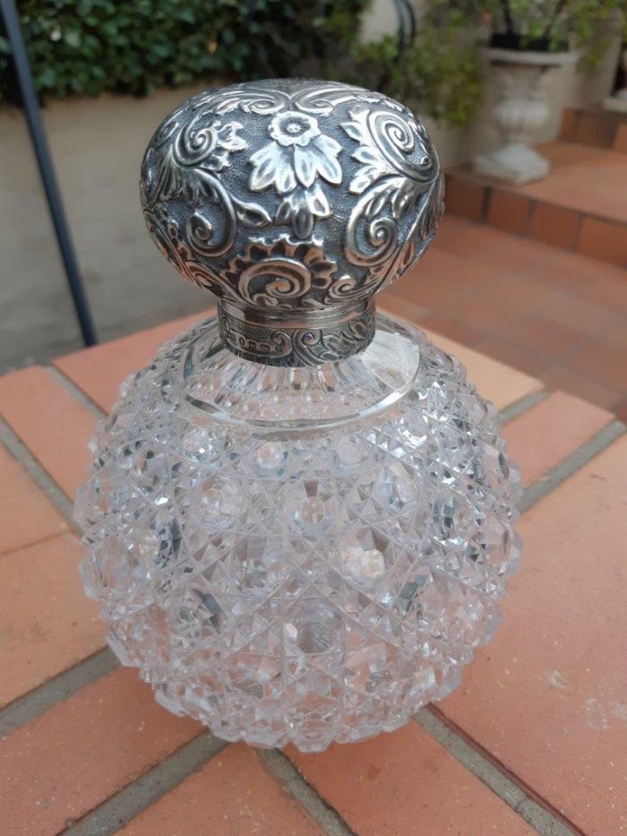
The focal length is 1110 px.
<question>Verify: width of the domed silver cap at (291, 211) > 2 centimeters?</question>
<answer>yes</answer>
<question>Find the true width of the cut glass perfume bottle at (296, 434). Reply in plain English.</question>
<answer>9.7 centimeters</answer>
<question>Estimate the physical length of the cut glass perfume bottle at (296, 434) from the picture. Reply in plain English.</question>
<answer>Around 16.1 centimeters, longest side.</answer>
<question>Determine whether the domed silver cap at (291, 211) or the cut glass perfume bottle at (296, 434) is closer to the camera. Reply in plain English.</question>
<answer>The domed silver cap is closest.</answer>
